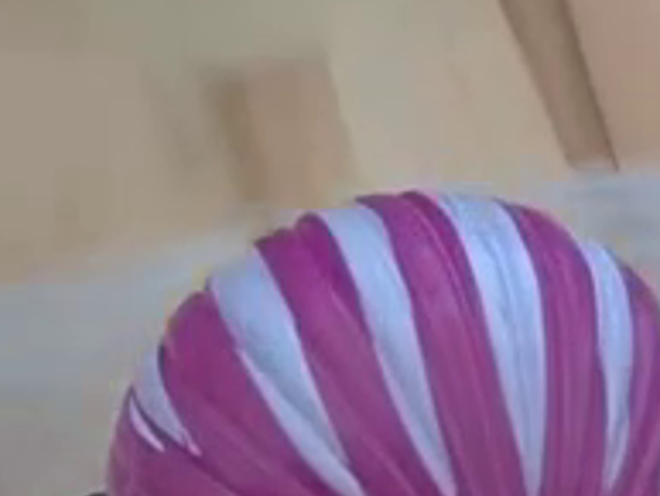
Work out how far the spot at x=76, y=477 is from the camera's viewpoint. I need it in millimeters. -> ~224 millimetres
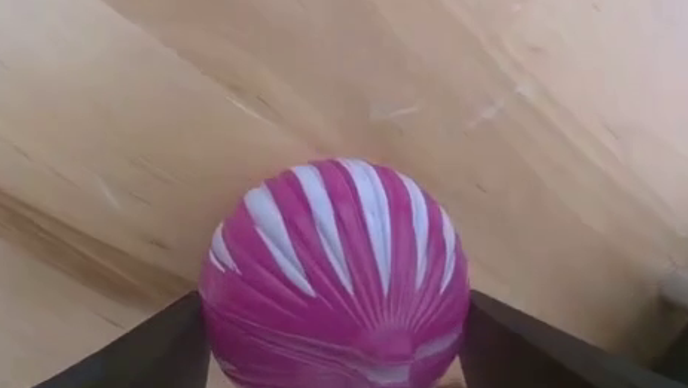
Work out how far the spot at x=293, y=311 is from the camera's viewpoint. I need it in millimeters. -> ~83 millimetres
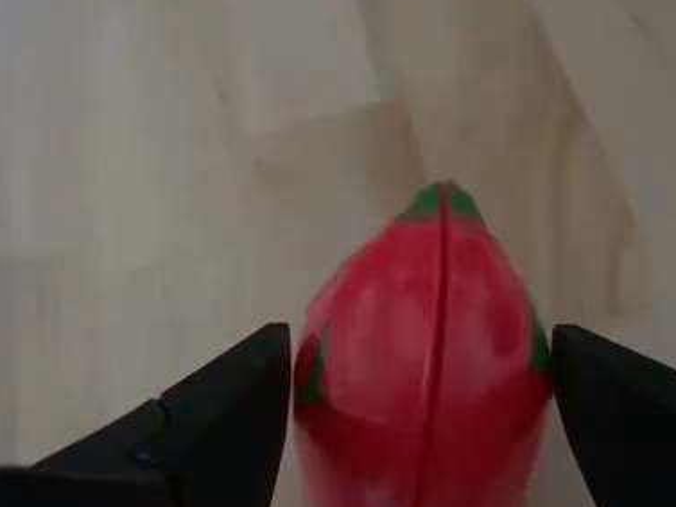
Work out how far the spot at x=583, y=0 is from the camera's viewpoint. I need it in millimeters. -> ~180 millimetres
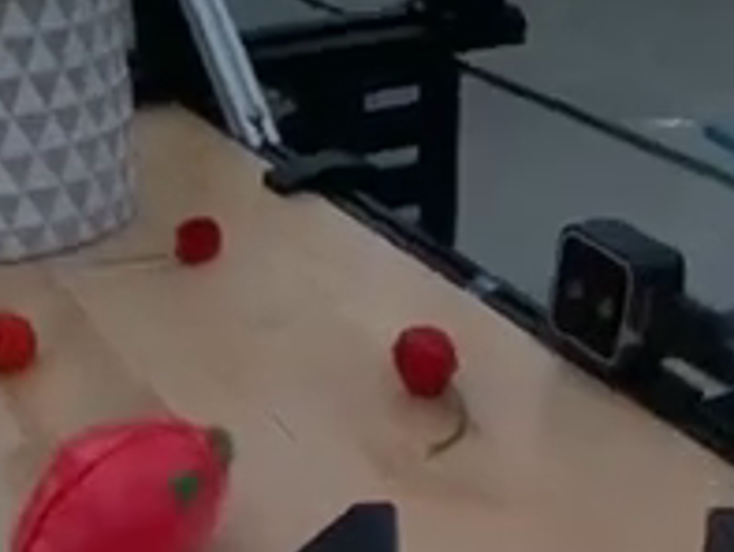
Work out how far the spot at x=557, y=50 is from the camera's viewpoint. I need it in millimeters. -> ~3871 millimetres
